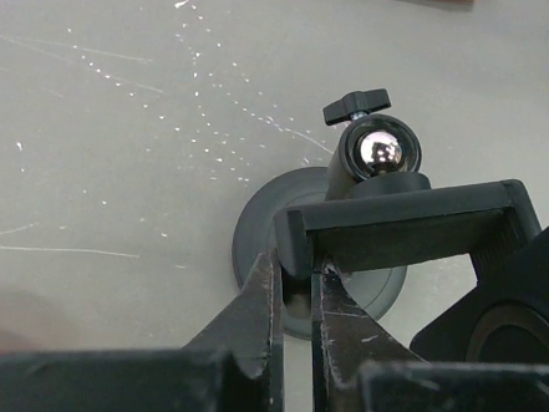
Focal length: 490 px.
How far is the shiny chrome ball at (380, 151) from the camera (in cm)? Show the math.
True span ≈ 1.4 cm
Edges: (358, 156), (402, 148)
Span in pixels = √((402 − 358)² + (156 − 148)²) = 45 px
Distance = focal length × true span / span in pixels = 490 × 1.4 / 45 = 15.2 cm
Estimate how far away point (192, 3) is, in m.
0.38
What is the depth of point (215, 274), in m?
0.32
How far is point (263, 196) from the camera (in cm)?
32.2
